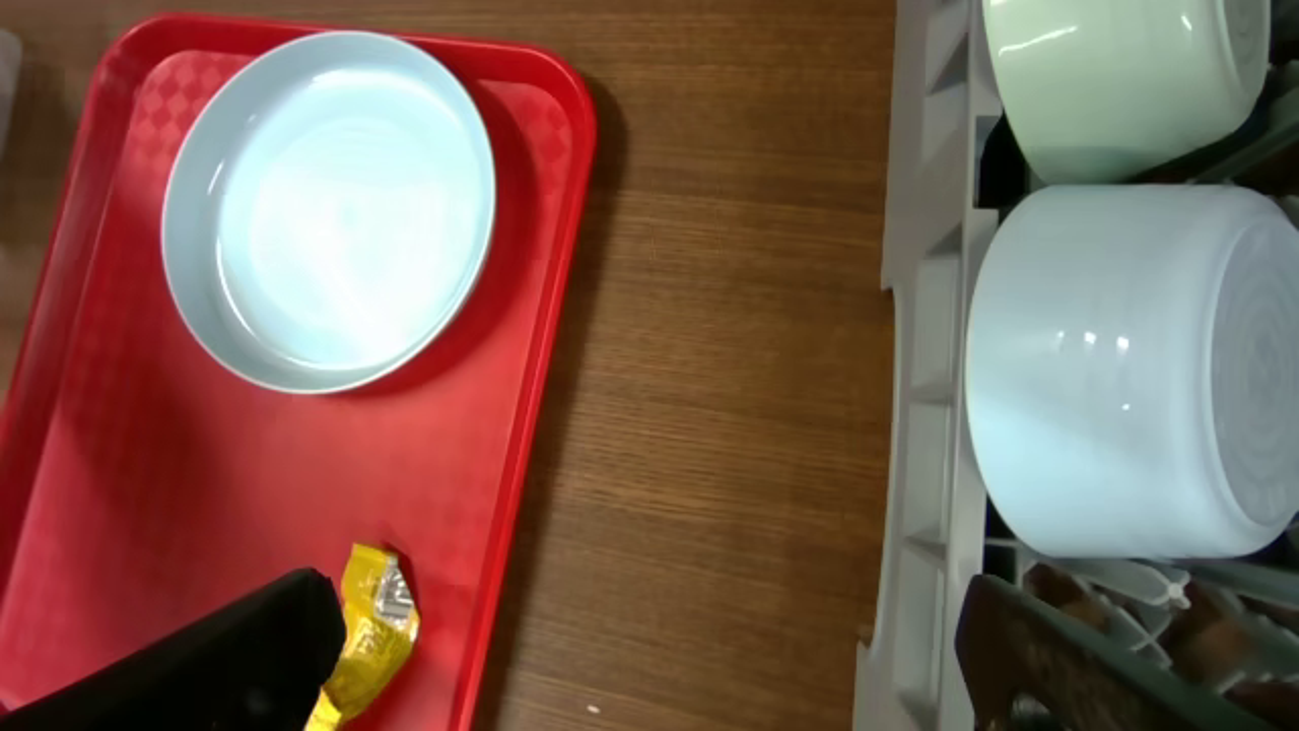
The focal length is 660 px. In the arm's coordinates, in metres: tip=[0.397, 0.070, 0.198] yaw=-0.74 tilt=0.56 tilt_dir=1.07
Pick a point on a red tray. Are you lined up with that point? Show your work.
Red tray: pixel (191, 484)
Spot straight below the gripper: (711, 494)
Offset right in the image: about -0.275 m
Offset up in the image: about -0.001 m
Image right, in the arm's axes = (cos(yaw), sin(yaw)) = (cos(-0.74), sin(-0.74)) = (0.738, -0.674)
Image up, in the arm's axes = (-sin(yaw), cos(yaw)) = (0.674, 0.738)
Move = offset right * image right + offset up * image up = -0.275 * (0.738, -0.674) + (-0.001) * (0.674, 0.738) = (-0.204, 0.185) m
Goal = tip + move = (0.397, 0.070) + (-0.204, 0.185) = (0.193, 0.255) m
Distance to move = sqrt((-0.204)^2 + 0.185^2) = 0.275 m
Lined up (within 0.02 m)? 0.275 >= 0.02, so no
